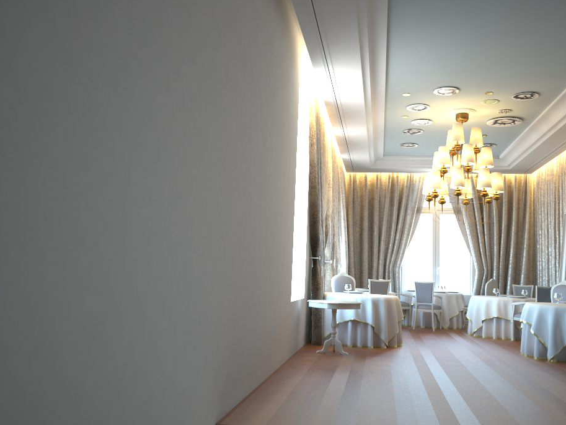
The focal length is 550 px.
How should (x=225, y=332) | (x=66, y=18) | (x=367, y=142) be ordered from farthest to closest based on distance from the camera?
(x=367, y=142) > (x=225, y=332) > (x=66, y=18)

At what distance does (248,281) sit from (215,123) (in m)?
1.72

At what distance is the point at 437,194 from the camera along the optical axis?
9920mm

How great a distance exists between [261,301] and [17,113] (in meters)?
4.14

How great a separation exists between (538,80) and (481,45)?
1.77 m

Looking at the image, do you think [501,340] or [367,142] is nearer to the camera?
[501,340]

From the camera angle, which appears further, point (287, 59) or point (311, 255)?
point (311, 255)

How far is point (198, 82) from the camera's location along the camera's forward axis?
3.63 m

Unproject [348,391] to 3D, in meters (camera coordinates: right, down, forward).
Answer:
(0.66, 1.80, 5.55)

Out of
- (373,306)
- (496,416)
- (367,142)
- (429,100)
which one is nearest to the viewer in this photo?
(496,416)

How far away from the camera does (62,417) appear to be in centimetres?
216

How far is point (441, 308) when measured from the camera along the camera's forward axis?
42.0ft

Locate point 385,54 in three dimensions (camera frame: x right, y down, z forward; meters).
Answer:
(1.45, -2.22, 7.72)

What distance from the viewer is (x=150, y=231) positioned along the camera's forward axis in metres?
2.94

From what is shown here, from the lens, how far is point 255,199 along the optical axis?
533 cm

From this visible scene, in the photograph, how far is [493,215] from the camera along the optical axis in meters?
14.7

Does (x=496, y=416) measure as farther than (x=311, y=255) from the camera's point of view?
No

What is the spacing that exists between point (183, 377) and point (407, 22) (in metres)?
5.24

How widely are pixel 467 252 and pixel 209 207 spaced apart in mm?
12585

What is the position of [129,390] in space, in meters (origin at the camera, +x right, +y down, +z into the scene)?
(-0.76, 0.88, 2.73)

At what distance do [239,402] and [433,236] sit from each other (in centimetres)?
1145

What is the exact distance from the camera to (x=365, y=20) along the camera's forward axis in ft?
21.0

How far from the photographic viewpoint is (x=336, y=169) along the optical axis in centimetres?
1262
